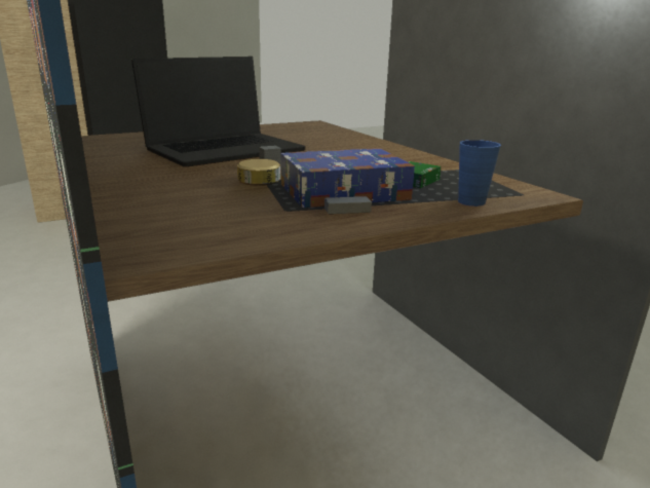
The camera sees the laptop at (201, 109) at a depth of 1.392 meters.
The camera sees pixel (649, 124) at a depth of 1.135 meters.
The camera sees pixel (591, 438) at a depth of 1.358 meters.
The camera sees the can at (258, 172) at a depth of 1.020 meters.
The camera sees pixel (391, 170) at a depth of 0.930 meters.
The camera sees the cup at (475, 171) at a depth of 0.909 meters.
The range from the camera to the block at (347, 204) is 0.877 meters.
